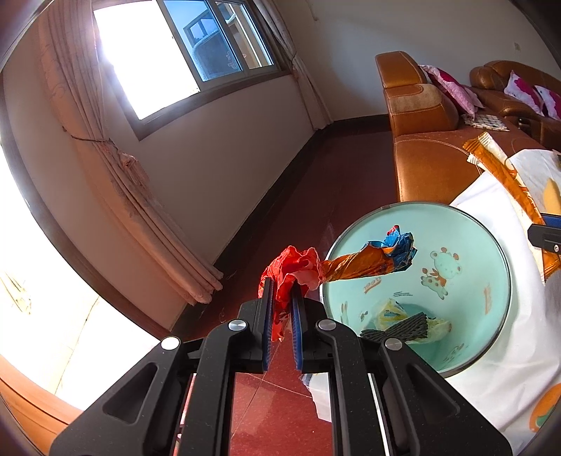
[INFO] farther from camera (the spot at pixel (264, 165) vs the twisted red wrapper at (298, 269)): the spot at pixel (264, 165)
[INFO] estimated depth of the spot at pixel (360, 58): 1.68 m
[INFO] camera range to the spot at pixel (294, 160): 1.88 m
